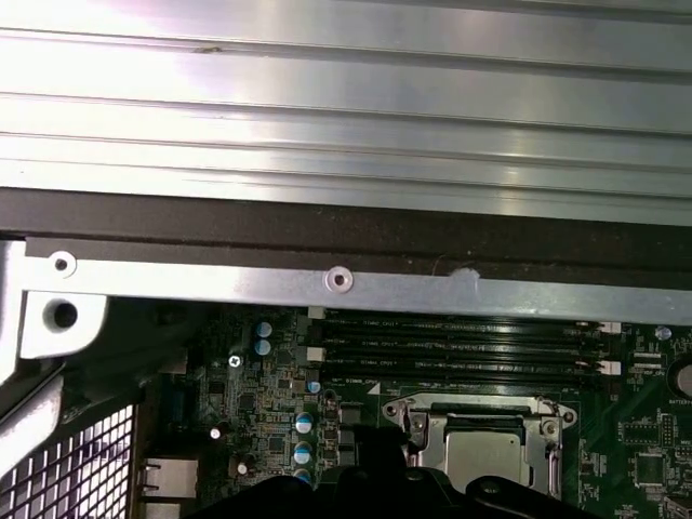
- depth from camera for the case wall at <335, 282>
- 0.078 metres.
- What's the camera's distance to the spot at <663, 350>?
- 0.229 metres.
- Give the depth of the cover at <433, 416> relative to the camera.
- 0.216 metres.
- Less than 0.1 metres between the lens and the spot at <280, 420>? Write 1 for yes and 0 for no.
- 0
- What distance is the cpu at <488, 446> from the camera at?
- 0.214 metres.
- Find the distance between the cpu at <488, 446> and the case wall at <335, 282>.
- 0.178 metres.
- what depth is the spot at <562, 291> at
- 0.079 metres.
